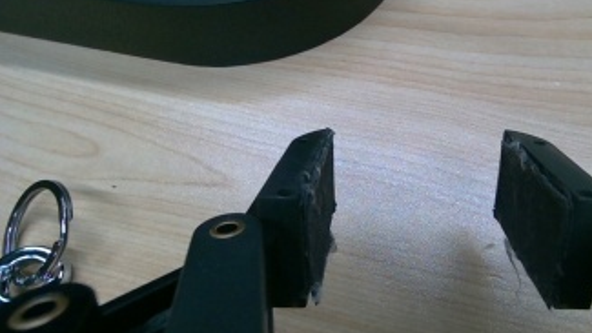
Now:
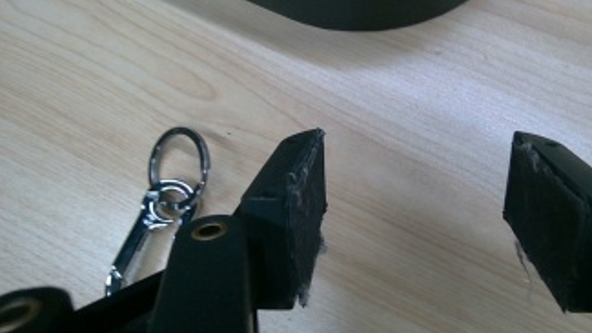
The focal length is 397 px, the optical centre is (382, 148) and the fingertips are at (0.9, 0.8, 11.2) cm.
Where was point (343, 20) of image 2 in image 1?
[237, 51]
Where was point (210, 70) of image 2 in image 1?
[93, 126]
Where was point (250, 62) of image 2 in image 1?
[141, 111]
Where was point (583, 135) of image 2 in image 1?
[511, 113]
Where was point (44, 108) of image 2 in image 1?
out of view
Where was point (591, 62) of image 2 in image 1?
[496, 49]
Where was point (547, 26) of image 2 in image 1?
[445, 27]
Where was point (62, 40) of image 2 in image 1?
out of view
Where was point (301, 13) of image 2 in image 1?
[192, 53]
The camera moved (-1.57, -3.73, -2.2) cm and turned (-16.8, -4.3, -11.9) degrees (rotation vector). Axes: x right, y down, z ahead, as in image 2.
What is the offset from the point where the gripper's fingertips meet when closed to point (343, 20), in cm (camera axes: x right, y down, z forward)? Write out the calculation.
In image 1: (237, 51)
Lens distortion: small
With the camera's turn undone = (237, 51) rotated by (16.8, 4.3, 11.9) degrees = (291, -111)
Parallax in y = -111 − 20 = -131 px
Pixels from centre = -111 − 148 = -259 px
Depth = (focal length × move down − pixels from centre × move ahead) ÷ parallax = (397 × (-3.73) − (-259) × (-2.2)) ÷ (-131) = (-1480.81 − 569.8) ÷ (-131) = -2050.61 ÷ (-131) = 15.7 cm
Right of the camera = (x − centre x) × depth ÷ focal length = (343 − 382) × 15.7 ÷ 397 = -1.5 cm
Down from the camera = (y − centre y) × depth ÷ focal length = (20 − 148) × 15.7 ÷ 397 = -5.1 cm
Offset = (right, down, depth) − fingertips = (-1.5, -5.1, 15.7) − (0.9, 0.8, 11.2) = (-2.4, -5.9, 4.5) cm
Between the fingers? no
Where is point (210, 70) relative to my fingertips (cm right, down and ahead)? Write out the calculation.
In image 1: (93, 126)
Lens distortion: small
With the camera's turn undone = (93, 126) rotated by (16.8, 4.3, 11.9) degrees = (138, -51)
Parallax in y = -51 − 70 = -121 px
Pixels from centre = -51 − 148 = -199 px
Depth = (focal length × move down − pixels from centre × move ahead) ÷ parallax = (397 × (-3.73) − (-199) × (-2.2)) ÷ (-121) = (-1480.81 − 437.8) ÷ (-121) = -1918.61 ÷ (-121) = 15.9 cm
Right of the camera = (x − centre x) × depth ÷ focal length = (210 − 382) × 15.9 ÷ 397 = -6.9 cm
Down from the camera = (y − centre y) × depth ÷ focal length = (70 − 148) × 15.9 ÷ 397 = -3.1 cm
Offset = (right, down, depth) − fingertips = (-6.9, -3.1, 15.9) − (0.9, 0.8, 11.2) = (-7.8, -3.9, 4.7) cm
Between the fingers? no
